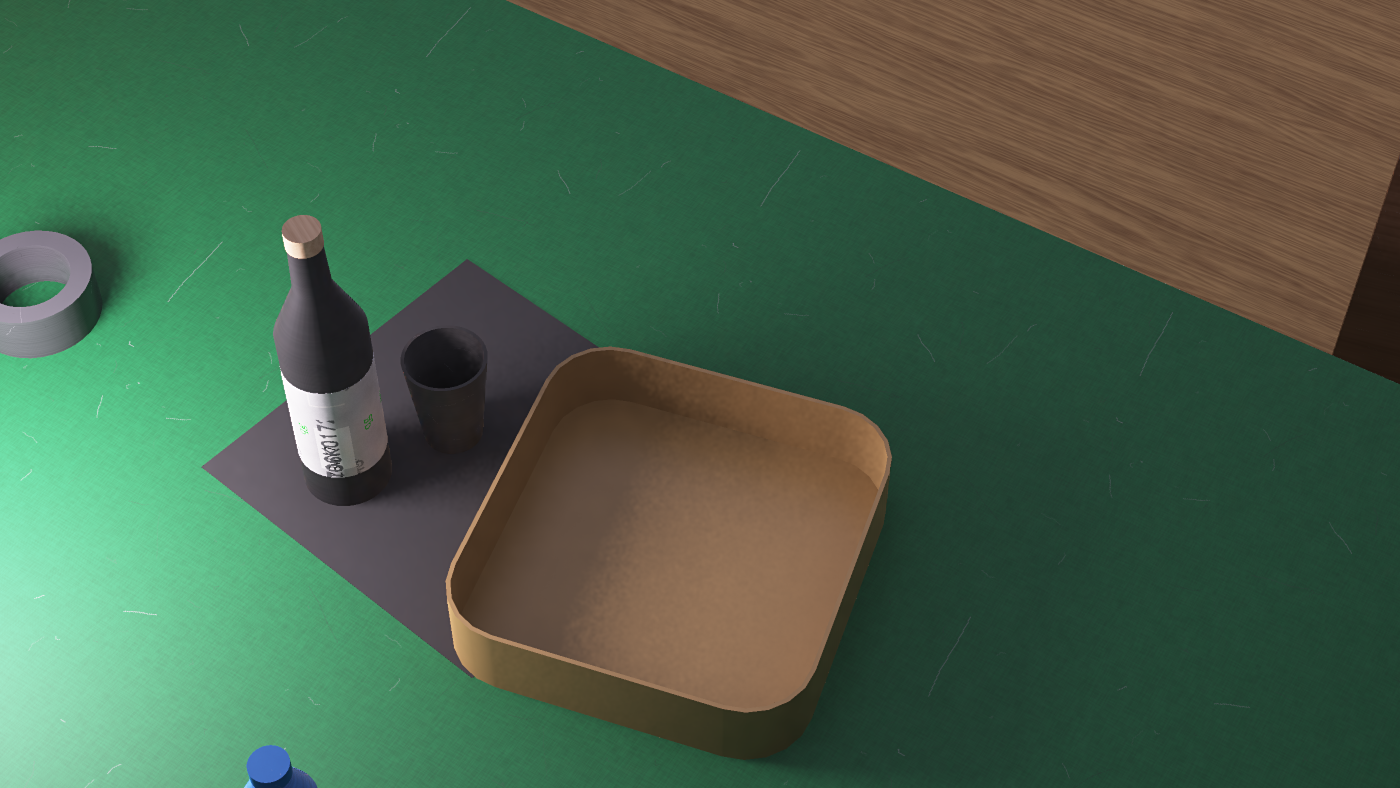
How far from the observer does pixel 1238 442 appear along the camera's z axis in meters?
1.957

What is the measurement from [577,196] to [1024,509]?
1.789 feet

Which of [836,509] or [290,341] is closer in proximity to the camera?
[290,341]

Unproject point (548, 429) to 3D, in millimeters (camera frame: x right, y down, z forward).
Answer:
(-132, 31, 1943)

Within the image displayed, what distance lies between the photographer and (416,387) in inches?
73.66

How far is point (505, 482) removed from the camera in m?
1.860

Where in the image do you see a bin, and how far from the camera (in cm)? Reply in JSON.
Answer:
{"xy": [671, 551], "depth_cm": 187.6}

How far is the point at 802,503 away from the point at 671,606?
0.505ft

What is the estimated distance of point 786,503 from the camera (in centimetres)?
190.9

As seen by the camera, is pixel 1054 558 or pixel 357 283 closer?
pixel 1054 558

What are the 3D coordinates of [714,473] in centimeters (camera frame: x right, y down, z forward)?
(1.3, 6.9, 192.9)

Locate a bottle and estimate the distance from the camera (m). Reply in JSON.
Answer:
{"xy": [329, 376], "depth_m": 1.779}

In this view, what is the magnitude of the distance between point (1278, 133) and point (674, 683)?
5.596 feet

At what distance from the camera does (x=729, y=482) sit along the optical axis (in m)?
1.923

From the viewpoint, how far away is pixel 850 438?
1.911 meters

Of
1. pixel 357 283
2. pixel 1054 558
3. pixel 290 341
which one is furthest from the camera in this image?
pixel 357 283

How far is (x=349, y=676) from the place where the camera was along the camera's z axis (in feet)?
5.906

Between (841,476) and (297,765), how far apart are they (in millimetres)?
521

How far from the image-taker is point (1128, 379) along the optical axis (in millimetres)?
2003
